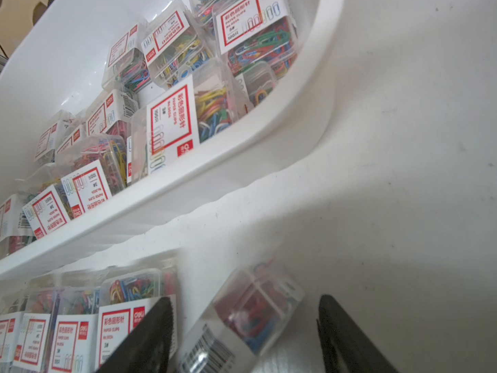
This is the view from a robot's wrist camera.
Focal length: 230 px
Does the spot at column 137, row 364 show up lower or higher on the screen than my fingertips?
lower
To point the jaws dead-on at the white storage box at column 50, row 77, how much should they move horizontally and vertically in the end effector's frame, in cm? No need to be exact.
left 25, then up 7
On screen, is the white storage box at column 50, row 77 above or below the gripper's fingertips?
above
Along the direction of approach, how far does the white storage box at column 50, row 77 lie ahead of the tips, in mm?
249
